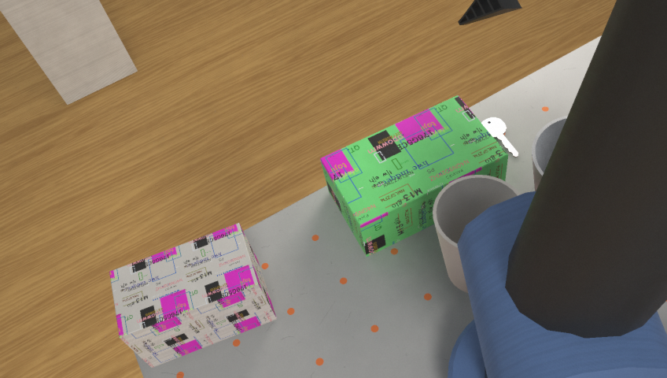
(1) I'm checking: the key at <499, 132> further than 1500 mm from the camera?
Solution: No.
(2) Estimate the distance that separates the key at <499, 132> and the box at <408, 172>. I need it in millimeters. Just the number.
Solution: 145
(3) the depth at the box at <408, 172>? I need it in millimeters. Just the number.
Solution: 623
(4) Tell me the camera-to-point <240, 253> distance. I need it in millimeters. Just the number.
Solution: 580
